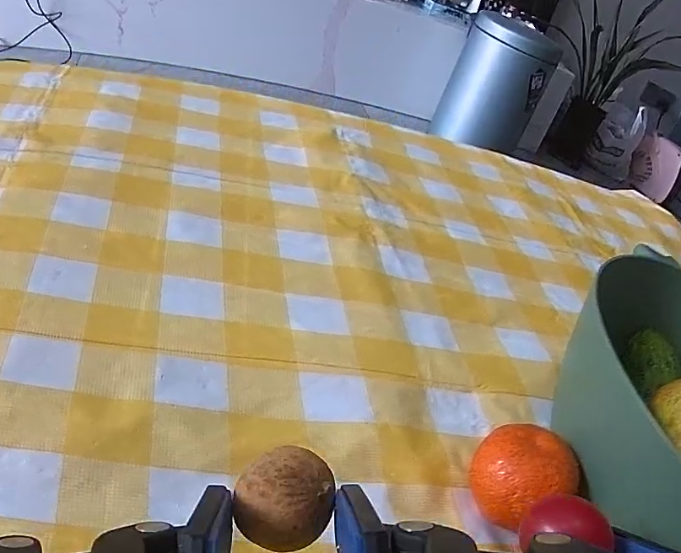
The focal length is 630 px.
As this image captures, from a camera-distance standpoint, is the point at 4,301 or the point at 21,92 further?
the point at 21,92

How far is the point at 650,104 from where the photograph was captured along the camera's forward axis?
2224 mm

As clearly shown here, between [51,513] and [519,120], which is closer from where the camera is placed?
[51,513]

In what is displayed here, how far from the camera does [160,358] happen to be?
0.252m

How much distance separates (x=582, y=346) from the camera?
0.814ft

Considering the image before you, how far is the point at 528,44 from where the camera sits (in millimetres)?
1472

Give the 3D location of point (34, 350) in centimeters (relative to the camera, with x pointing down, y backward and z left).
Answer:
(2.8, -23.1, 12.3)

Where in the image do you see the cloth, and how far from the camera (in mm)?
(34, 293), 256 mm

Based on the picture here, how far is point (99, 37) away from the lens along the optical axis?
4.806 feet

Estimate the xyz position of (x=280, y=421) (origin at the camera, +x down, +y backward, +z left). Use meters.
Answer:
(0.058, -0.248, 0.024)

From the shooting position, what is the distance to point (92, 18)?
4.695 ft

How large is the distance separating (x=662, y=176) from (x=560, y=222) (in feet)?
6.012

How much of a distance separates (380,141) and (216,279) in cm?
25.2

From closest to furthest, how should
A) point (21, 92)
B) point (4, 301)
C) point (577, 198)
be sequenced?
point (4, 301) < point (21, 92) < point (577, 198)

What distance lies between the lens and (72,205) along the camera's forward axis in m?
0.313

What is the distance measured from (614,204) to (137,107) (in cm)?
47.0

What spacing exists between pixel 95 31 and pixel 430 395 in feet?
4.954

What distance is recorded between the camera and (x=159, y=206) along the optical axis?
0.338 meters

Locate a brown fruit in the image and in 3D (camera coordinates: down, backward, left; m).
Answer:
(283,498), at (0.051, -0.139, 0.013)
